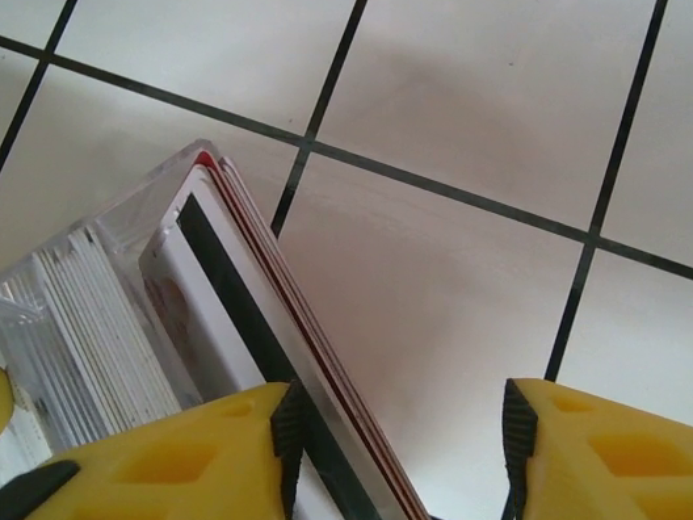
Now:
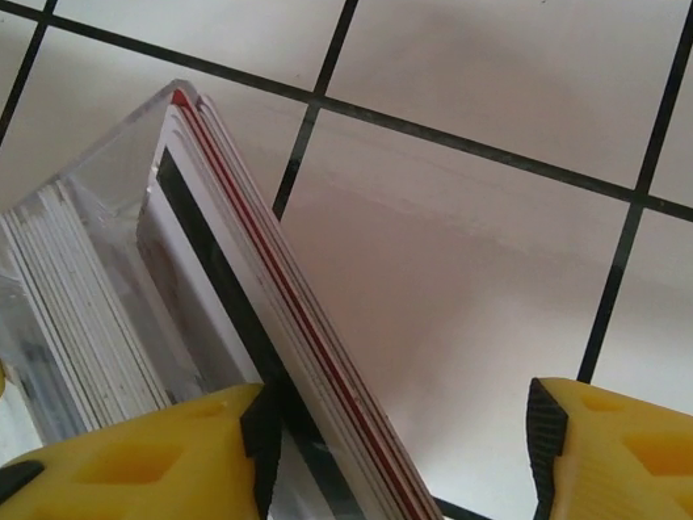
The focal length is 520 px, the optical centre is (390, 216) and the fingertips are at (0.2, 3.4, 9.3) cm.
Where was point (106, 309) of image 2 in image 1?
[133, 341]
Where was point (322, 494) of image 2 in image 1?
[329, 494]
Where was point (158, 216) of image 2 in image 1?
[172, 255]
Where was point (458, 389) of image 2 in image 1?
[435, 405]
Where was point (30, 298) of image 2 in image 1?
[65, 332]
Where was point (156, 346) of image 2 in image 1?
[171, 374]
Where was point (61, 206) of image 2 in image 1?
[91, 250]
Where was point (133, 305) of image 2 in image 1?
[152, 338]
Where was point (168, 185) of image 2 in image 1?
[189, 228]
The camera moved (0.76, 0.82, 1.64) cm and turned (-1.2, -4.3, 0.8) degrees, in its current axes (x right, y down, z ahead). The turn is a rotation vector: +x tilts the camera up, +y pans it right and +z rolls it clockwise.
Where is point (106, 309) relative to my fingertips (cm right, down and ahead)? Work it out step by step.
Same point in image 1: (133, 341)
Lens distortion: small
Without the rotation = (133, 341) rotated by (1.2, 4.3, -0.8) degrees = (183, 329)
Shift in x = 183 - 106 = 77 px
Pixels from centre = 183 - 390 = -207 px
Depth = (focal length * move right - pixels from centre * move ahead) / shift = (520 * 0.76 - (-207) * 1.64) / 77 = (395.2 - (-339.48)) / 77 = 734.68 / 77 = 9.5 cm
Right of the camera = (x - centre x) * depth / focal length = (106 - 390) * 9.5 / 520 = -5.2 cm
Down from the camera = (y - centre y) * depth / focal length = (309 - 216) * 9.5 / 520 = 1.7 cm
Offset = (right, down, depth) - fingertips = (-5.2, 1.7, 9.5) - (0.2, 3.4, 9.3) = (-5.4, -1.7, 0.2) cm
Would the fingertips close on that exact spot? no
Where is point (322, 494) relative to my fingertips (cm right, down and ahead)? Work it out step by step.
Same point in image 1: (329, 494)
Lens distortion: small
Without the rotation = (329, 494) rotated by (1.2, 4.3, -0.8) degrees = (372, 479)
Shift in x = 372 - 322 = 50 px
Pixels from centre = 372 - 390 = -18 px
Depth = (focal length * move right - pixels from centre * move ahead) / shift = (520 * 0.76 - (-18) * 1.64) / 50 = (395.2 - (-29.52)) / 50 = 424.72 / 50 = 8.5 cm
Right of the camera = (x - centre x) * depth / focal length = (322 - 390) * 8.5 / 520 = -1.1 cm
Down from the camera = (y - centre y) * depth / focal length = (494 - 216) * 8.5 / 520 = 4.5 cm
Offset = (right, down, depth) - fingertips = (-1.1, 4.5, 8.5) - (0.2, 3.4, 9.3) = (-1.3, 1.1, -0.8) cm
Would the fingertips close on that exact spot? yes
